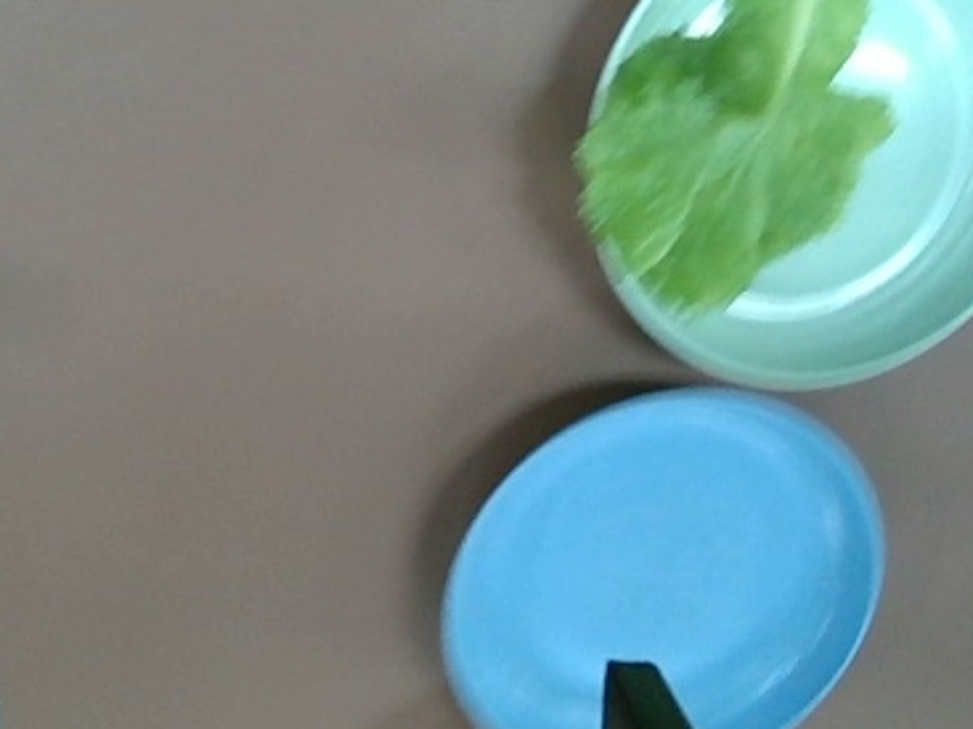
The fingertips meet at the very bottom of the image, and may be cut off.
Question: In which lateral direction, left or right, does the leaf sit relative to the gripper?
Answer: right

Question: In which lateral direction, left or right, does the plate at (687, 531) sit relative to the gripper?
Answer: right

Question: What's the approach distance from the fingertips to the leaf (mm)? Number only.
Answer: 238

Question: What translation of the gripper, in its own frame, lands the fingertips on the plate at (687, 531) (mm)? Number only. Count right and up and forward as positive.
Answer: 156, -55, 295

